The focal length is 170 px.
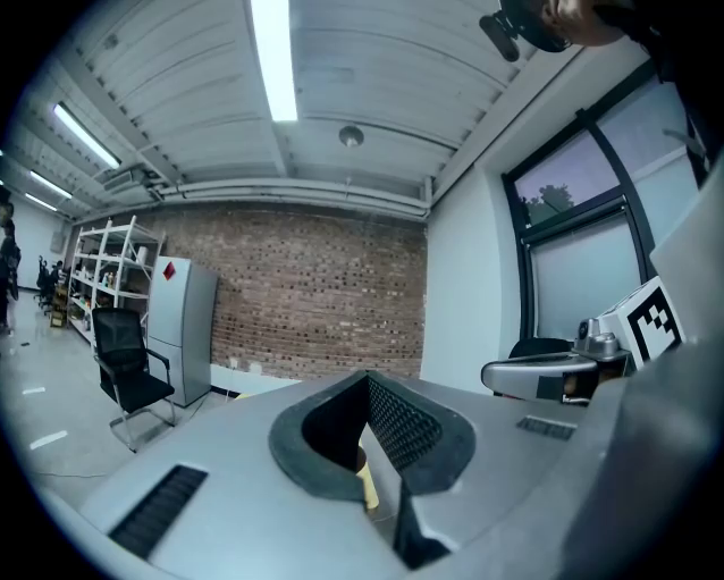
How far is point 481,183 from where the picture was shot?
1168 mm

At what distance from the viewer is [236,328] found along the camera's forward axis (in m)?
1.696

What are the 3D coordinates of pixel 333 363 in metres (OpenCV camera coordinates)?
(-0.324, 0.826, 1.824)

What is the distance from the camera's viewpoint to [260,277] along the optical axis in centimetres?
180.5

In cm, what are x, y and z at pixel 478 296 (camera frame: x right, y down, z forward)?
(93.2, 5.7, 122.0)

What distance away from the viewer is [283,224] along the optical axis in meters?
1.909

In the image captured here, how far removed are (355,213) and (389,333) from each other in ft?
5.017

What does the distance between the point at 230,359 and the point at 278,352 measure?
24.15 inches

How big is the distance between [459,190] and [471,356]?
5.354 ft

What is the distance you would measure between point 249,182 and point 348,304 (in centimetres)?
178.1

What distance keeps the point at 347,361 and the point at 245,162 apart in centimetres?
269.2

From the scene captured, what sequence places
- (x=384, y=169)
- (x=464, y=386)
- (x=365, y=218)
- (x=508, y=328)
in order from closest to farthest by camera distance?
(x=508, y=328), (x=464, y=386), (x=384, y=169), (x=365, y=218)

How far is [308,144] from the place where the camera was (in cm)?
141.6

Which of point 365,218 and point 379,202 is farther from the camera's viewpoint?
point 365,218

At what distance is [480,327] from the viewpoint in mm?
1154

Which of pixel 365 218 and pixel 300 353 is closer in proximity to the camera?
pixel 300 353

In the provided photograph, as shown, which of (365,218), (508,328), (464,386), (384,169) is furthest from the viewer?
(365,218)

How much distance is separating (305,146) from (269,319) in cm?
191.3

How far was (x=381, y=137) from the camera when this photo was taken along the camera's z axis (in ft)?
4.302

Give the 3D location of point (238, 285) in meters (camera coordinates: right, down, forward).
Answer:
(-1.430, -0.049, 1.754)

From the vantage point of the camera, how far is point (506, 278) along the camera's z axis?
1009 mm

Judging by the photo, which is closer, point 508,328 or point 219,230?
point 508,328

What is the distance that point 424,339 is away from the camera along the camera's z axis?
1.987m
